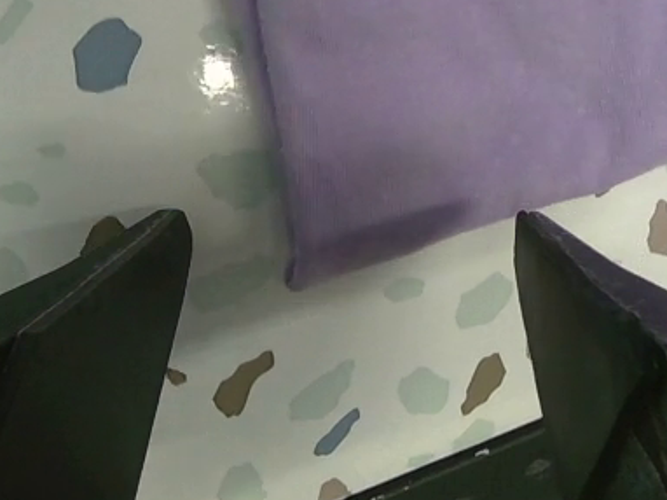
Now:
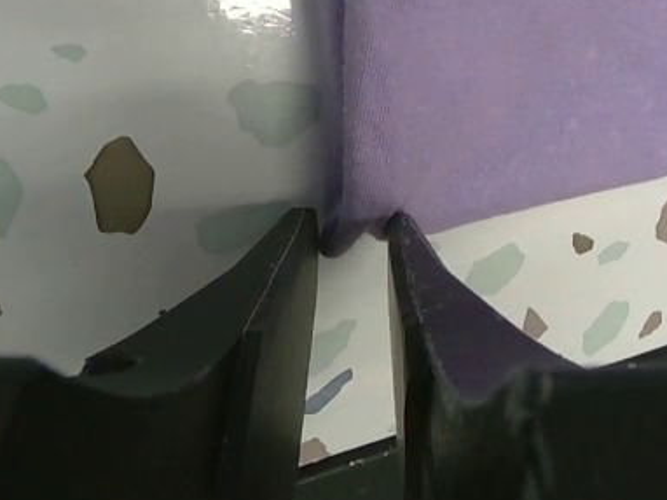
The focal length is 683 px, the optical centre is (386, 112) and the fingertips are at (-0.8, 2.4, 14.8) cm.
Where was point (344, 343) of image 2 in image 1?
[346, 383]
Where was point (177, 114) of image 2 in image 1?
[153, 191]
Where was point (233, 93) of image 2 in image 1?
[200, 166]
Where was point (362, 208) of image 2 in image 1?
[314, 241]
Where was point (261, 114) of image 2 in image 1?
[229, 181]
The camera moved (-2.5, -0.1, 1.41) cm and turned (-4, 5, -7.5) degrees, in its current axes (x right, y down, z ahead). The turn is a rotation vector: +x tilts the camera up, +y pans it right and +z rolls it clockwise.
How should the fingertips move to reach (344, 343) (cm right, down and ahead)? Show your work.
In image 1: (346, 383)
Lens distortion: small
Corrected for the turn = (346, 383) rotated by (4, -5, 7.5) degrees = (256, 321)
Shift in x = 256 - 344 = -88 px
Pixels from centre = 256 - 386 = -130 px
Depth = (focal length * move right - pixels from centre * move ahead) / shift = (683 * (-2.5) - (-130) * 1.41) / (-88) = (-1707.5 - (-183.3)) / (-88) = -1524.2 / (-88) = 17.3 cm
Right of the camera = (x - centre x) * depth / focal length = (344 - 386) * 17.3 / 683 = -1.1 cm
Down from the camera = (y - centre y) * depth / focal length = (343 - 112) * 17.3 / 683 = 5.9 cm
From the fingertips = (right, down, depth) - fingertips = (-1.1, 5.9, 17.3) - (-0.8, 2.4, 14.8) = (-0.3, 3.5, 2.5) cm
Would closing now pinch that exact spot? no
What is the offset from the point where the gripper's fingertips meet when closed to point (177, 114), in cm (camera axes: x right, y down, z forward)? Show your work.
In image 1: (153, 191)
Lens distortion: small
Corrected for the turn = (153, 191) rotated by (4, -5, 7.5) degrees = (80, 109)
Shift in x = 80 - 177 = -97 px
Pixels from centre = 80 - 386 = -306 px
Depth = (focal length * move right - pixels from centre * move ahead) / shift = (683 * (-2.5) - (-306) * 1.41) / (-97) = (-1707.5 - (-431.46)) / (-97) = -1276.04 / (-97) = 13.2 cm
Right of the camera = (x - centre x) * depth / focal length = (177 - 386) * 13.2 / 683 = -4.0 cm
Down from the camera = (y - centre y) * depth / focal length = (114 - 112) * 13.2 / 683 = 0.0 cm
From the fingertips = (right, down, depth) - fingertips = (-4.0, 0.0, 13.2) - (-0.8, 2.4, 14.8) = (-3.2, -2.4, -1.6) cm
Would closing now pinch that exact spot? no
